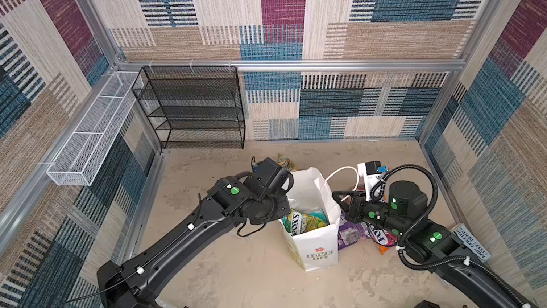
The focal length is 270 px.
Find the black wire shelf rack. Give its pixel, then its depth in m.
(195, 106), 1.135 m
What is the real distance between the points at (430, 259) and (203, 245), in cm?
42.4
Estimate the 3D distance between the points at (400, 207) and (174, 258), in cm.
42.7
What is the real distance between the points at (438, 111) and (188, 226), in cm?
112.7
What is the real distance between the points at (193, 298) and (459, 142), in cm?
107.6
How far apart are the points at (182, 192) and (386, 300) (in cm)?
79.7
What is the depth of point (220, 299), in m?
0.820
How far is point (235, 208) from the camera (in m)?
0.472
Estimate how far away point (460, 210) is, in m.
1.033
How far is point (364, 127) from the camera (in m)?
1.254
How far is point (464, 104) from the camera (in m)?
1.001
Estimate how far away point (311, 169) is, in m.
0.796
